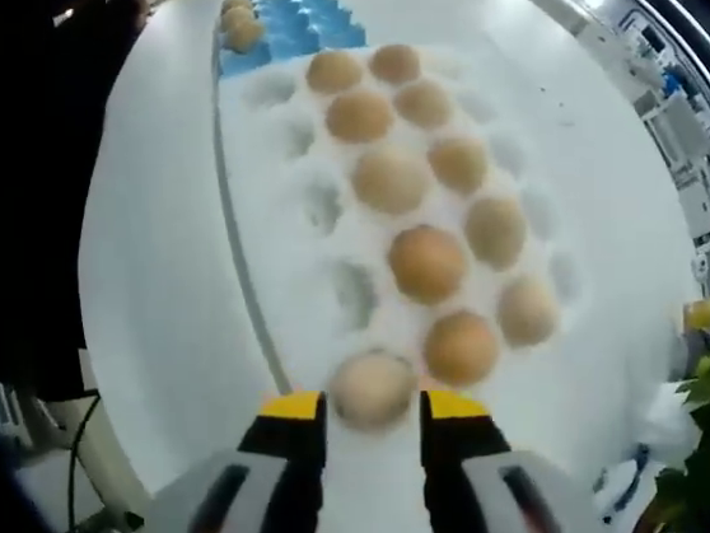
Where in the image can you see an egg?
(372, 389)

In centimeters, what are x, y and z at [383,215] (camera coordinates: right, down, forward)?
(1.5, -2.8, 14.4)

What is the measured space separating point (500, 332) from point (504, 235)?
0.056 m

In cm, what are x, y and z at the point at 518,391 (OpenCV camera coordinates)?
(12.2, 9.5, 15.9)

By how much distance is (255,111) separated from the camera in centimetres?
15.7

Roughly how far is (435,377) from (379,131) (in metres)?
0.149

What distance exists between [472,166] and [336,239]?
94 millimetres

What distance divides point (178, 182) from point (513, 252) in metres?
0.246

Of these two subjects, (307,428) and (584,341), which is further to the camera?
(584,341)

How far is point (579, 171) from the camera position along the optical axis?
0.214 meters

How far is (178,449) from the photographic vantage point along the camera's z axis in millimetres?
135

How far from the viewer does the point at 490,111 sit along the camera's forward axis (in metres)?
0.177

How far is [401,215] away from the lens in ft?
0.473

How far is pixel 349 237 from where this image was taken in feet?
0.463

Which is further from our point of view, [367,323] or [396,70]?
[396,70]

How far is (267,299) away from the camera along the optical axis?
13.3 centimetres

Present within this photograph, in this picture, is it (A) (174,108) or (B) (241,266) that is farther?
(A) (174,108)

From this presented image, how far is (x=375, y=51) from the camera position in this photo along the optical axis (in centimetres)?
17.8
